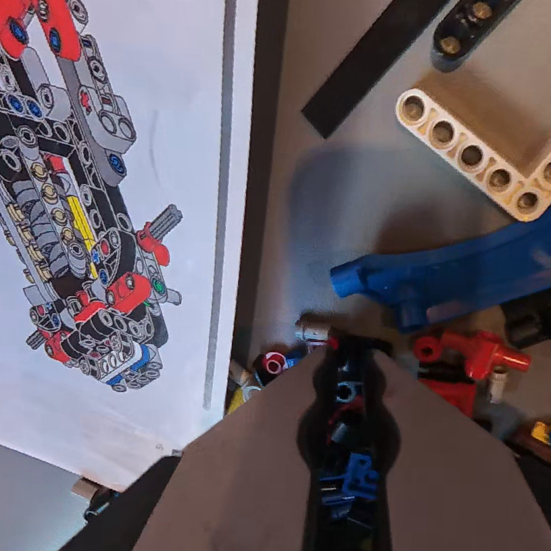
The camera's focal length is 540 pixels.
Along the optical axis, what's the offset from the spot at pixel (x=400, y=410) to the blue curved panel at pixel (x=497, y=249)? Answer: By about 0.029 m.
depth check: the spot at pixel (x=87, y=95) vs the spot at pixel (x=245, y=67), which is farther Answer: The spot at pixel (x=87, y=95) is further away.
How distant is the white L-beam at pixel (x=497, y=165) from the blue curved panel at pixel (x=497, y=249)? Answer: About 0.020 m apart.
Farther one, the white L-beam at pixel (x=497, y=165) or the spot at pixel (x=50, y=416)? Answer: Farther: the spot at pixel (x=50, y=416)
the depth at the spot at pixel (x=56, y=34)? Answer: The camera is 0.134 m from the spot at pixel (x=56, y=34).
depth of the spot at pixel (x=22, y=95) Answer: Depth: 0.142 m.
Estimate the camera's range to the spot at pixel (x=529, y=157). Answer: Approximately 0.125 m.
